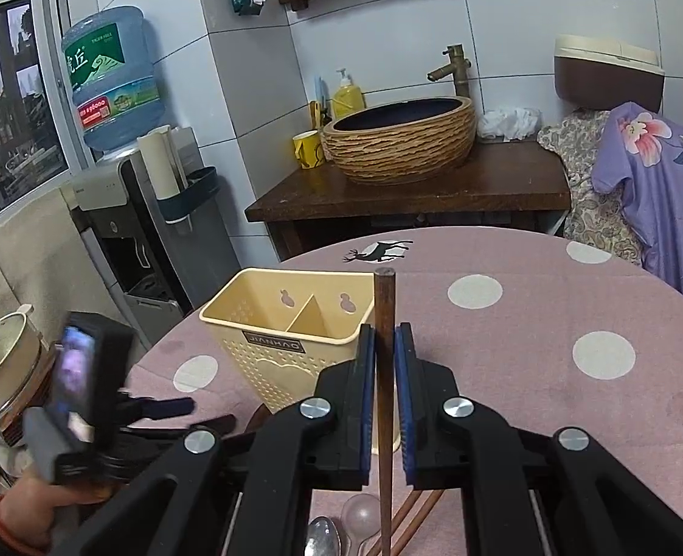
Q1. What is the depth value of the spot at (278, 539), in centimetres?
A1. 4.8 centimetres

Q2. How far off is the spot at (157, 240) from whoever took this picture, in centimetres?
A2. 90.5 centimetres

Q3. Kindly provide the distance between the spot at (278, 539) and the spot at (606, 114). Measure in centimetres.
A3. 94.4 centimetres

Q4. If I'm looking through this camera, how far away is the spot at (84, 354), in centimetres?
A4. 19.8 centimetres

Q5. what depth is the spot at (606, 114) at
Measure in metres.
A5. 0.639 metres

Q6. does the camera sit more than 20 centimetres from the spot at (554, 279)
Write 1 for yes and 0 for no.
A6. 1

